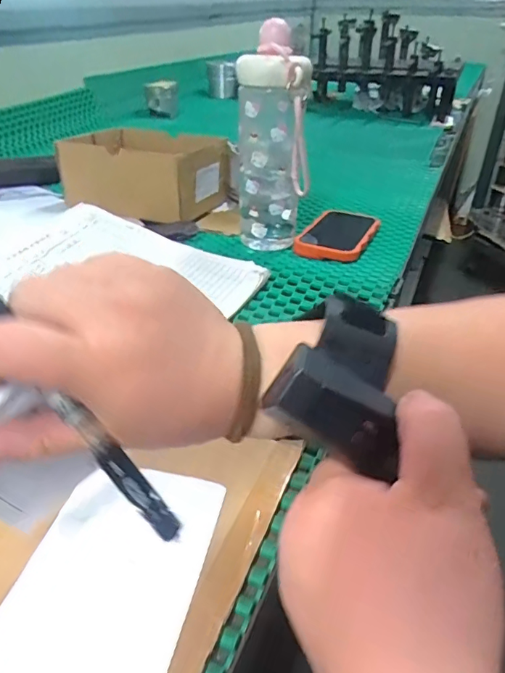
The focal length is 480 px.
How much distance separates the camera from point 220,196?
2.369 ft

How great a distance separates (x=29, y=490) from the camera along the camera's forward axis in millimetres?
239

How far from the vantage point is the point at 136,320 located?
0.631 feet

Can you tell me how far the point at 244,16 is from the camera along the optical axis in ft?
5.944

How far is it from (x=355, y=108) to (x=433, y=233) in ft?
1.498

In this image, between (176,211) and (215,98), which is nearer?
(176,211)

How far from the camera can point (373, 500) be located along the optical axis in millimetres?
166

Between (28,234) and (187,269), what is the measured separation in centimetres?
22.6

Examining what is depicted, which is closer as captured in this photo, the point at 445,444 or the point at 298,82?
the point at 445,444

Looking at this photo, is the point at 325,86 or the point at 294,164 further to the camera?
the point at 325,86

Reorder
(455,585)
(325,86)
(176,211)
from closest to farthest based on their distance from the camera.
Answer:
(455,585)
(176,211)
(325,86)

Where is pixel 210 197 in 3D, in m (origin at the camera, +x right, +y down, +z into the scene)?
(-0.061, -0.200, 0.696)

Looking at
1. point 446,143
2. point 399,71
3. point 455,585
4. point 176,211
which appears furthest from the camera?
point 399,71

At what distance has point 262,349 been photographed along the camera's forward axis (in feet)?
0.776

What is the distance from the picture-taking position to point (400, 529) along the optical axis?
0.155 m

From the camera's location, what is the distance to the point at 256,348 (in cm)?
23.5

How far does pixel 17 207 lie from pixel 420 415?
71.4 centimetres

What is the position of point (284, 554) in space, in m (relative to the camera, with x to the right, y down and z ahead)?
(0.012, 0.084, 0.187)

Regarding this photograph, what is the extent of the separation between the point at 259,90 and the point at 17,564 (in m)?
0.475

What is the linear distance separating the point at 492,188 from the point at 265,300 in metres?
2.257

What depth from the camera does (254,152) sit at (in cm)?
54.3

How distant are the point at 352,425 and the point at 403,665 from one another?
0.246 ft

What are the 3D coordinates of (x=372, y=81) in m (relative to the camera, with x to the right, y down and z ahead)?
(0.347, -0.738, 1.400)
